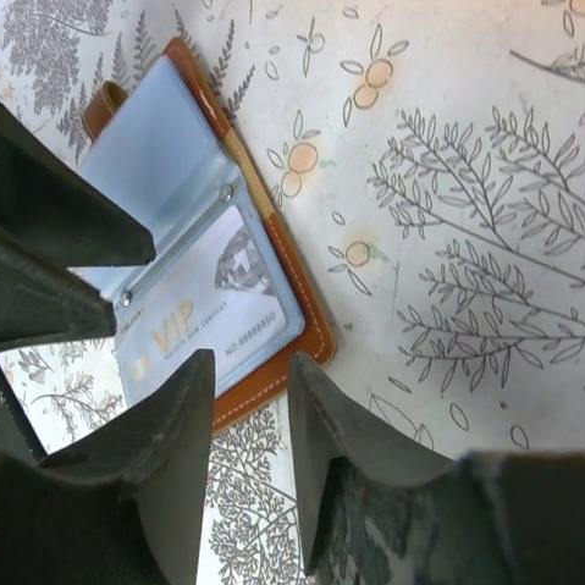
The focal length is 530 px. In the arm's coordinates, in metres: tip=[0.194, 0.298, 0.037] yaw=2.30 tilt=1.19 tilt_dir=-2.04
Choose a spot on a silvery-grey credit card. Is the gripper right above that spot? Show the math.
Silvery-grey credit card: pixel (216, 305)
Going straight down, the gripper lands at: (317, 367)
Gap right in the picture ≈ -0.037 m
Gap up in the picture ≈ 0.023 m
Picture right, in the arm's axes = (cos(yaw), sin(yaw)) = (cos(2.30), sin(2.30)) = (-0.666, 0.746)
Picture up, in the arm's axes = (-sin(yaw), cos(yaw)) = (-0.746, -0.666)
Move = gap right · picture right + gap up · picture up = -0.037 · (-0.666, 0.746) + 0.023 · (-0.746, -0.666) = (0.007, -0.043) m
Goal = tip + move = (0.194, 0.298) + (0.007, -0.043) = (0.201, 0.255) m
Distance to move = √(0.007² + (-0.043)²) = 0.044 m
Lined up (within 0.02 m)? 0.044 ≥ 0.02, so no
